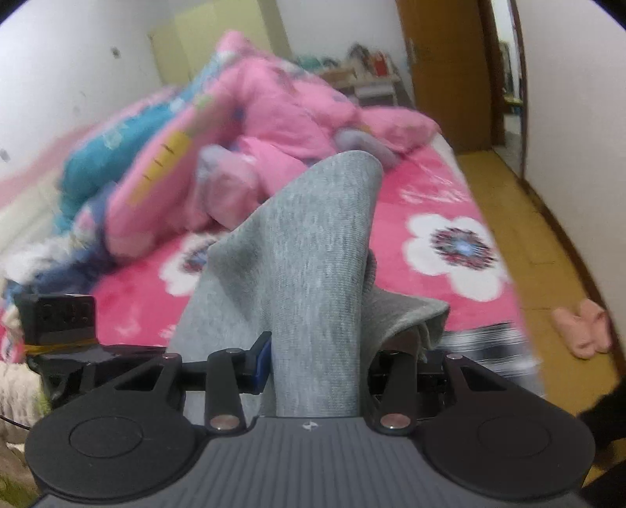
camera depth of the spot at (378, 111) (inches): 36
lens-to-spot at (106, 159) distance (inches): 29
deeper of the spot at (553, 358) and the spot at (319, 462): spot at (553, 358)
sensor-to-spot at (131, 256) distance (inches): 31
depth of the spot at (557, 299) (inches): 35
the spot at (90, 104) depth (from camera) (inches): 53
